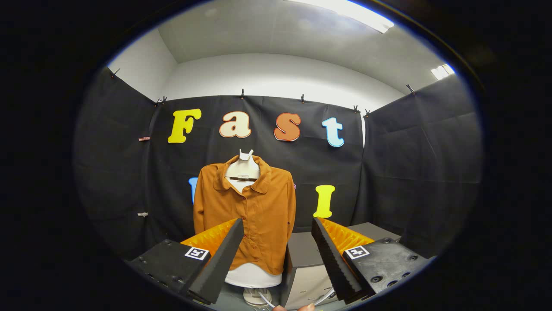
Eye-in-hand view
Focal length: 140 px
Operator: Compute the depth of the shirt @ [248, 207] in camera coordinates.
(1) 13 cm (2) 52 cm (3) 26 cm (4) 106 cm
Robot: 2
Operator: Depth to the spot at pixel [200, 128], please.
(1) 91 cm (2) 44 cm
Robot: 1
Operator: How far is the spot at pixel [170, 200] from where the picture was taken?
(1) 155 cm (2) 309 cm (3) 78 cm
Robot: 3
Operator: Which is more close to camera, the spot at pixel [164, 134] or the spot at pixel [241, 203]?
(1) the spot at pixel [164, 134] (2) the spot at pixel [241, 203]
Robot: 2
Operator: Is the spot at pixel [327, 60] further away from the camera than the spot at pixel [167, 190]?
(1) Yes (2) No
Robot: 1
Operator: distance from camera to the spot at pixel [326, 86]?
(1) 698 cm (2) 209 cm (3) 382 cm (4) 115 cm
Robot: 4
